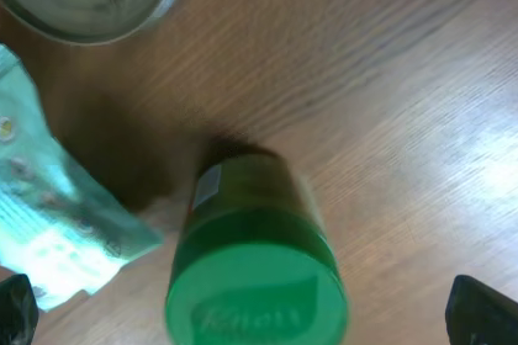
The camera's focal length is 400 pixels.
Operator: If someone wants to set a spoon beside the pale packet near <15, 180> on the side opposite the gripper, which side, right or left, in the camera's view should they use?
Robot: Left
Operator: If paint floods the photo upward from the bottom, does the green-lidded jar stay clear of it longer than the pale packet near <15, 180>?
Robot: No
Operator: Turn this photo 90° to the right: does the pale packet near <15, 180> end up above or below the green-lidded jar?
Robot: Above
